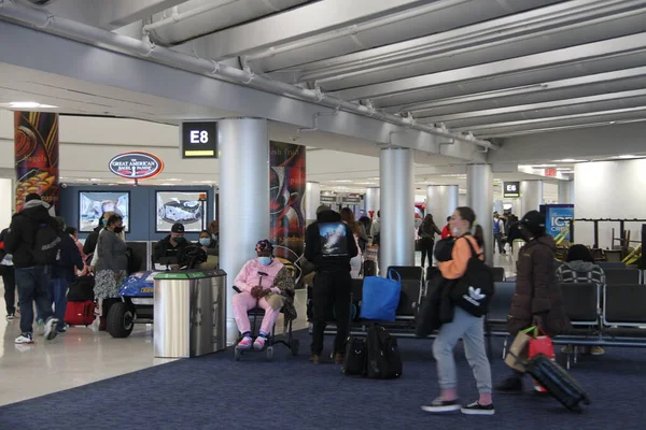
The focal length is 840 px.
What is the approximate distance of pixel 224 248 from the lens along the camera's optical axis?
11320 millimetres

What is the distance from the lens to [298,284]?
60.5 ft

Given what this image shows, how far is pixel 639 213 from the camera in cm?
2108

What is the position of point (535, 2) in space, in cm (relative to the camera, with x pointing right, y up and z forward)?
(197, 197, 781)

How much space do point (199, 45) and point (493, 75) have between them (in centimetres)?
396

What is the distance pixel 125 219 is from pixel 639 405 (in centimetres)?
1051

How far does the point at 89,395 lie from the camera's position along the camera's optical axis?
7.16m

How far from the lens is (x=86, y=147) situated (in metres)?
26.1

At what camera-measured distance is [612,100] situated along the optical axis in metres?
13.8

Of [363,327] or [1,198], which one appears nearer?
[363,327]

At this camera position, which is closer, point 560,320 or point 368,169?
point 560,320

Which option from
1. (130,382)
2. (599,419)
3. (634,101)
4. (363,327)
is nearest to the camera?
(599,419)

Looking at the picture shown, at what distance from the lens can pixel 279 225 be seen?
17656mm

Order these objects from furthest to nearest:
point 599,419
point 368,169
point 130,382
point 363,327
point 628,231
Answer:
1. point 368,169
2. point 628,231
3. point 363,327
4. point 130,382
5. point 599,419

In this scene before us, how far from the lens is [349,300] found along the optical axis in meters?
8.82

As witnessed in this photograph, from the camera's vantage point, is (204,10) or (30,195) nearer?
(204,10)

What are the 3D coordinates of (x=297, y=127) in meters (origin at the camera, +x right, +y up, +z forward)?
(-0.38, 1.31, 12.62)

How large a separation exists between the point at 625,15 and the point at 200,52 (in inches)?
183

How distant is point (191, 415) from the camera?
20.9ft

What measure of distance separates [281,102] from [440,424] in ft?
21.8

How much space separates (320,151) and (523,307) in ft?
75.9

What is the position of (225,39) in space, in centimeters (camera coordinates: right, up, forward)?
(-111, 200, 959)

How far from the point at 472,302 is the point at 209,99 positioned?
17.0ft
